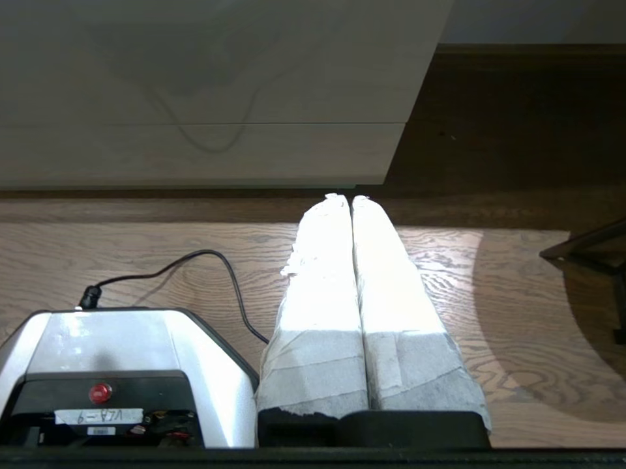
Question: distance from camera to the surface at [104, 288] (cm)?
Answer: 90.2 cm from the camera.

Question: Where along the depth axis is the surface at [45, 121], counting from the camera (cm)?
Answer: It's 63.6 cm away.

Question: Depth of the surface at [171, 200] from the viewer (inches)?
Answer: Around 37.3 in.

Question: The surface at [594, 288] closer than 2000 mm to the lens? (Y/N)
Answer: Y

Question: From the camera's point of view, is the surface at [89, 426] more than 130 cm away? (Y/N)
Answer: N

